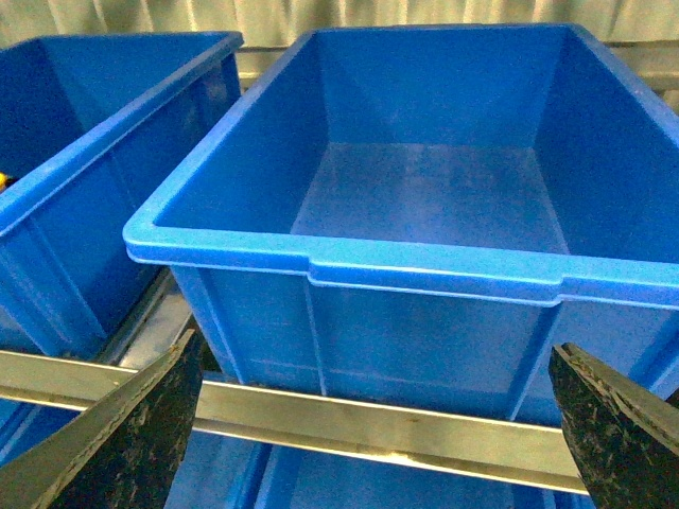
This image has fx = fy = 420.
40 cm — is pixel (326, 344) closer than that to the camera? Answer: Yes
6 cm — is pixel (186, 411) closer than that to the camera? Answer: No
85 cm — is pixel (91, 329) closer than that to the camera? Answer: Yes
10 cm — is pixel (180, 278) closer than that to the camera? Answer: No
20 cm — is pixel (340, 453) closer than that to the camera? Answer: No
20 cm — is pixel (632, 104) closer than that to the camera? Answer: No
